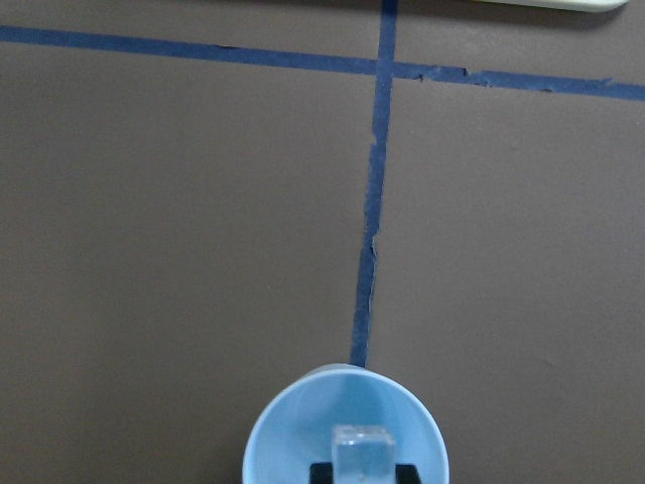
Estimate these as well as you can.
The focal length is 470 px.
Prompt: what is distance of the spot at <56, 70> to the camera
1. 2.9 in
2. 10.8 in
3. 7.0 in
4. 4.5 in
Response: 2

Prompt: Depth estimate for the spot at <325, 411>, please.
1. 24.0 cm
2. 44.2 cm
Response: 1

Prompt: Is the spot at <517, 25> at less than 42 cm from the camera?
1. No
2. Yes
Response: 2

